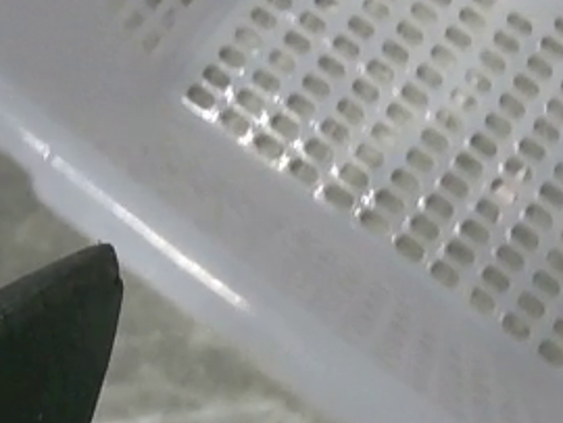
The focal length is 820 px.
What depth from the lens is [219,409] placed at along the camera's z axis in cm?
29.9

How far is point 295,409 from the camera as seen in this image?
298mm

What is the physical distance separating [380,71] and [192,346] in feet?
0.407

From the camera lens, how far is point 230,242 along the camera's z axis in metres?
0.214

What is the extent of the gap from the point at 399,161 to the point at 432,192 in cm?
1.7

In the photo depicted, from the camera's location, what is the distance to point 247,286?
199mm

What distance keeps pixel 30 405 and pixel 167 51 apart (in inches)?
8.43

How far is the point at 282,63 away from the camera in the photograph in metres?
0.316

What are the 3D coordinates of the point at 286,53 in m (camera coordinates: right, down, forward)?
(0.002, -0.061, 0.313)

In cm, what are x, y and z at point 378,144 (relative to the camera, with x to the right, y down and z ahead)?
(3.7, -2.5, 30.7)

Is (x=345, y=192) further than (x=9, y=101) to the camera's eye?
Yes

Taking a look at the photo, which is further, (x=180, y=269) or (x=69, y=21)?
(x=69, y=21)

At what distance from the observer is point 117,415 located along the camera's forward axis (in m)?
0.301

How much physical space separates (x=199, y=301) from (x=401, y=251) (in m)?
0.121

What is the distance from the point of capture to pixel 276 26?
0.314 meters

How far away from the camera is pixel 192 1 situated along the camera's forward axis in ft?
1.011

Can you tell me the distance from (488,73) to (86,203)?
172 mm

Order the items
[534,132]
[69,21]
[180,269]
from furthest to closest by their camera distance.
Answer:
[534,132] → [69,21] → [180,269]

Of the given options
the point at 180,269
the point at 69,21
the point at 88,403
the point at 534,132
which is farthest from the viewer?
the point at 534,132

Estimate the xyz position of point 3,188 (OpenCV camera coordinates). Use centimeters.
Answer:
(-10.1, -0.9, 31.3)

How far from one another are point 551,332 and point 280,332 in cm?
14.1

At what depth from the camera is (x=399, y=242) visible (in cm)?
30.3

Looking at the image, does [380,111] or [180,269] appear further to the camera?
[380,111]
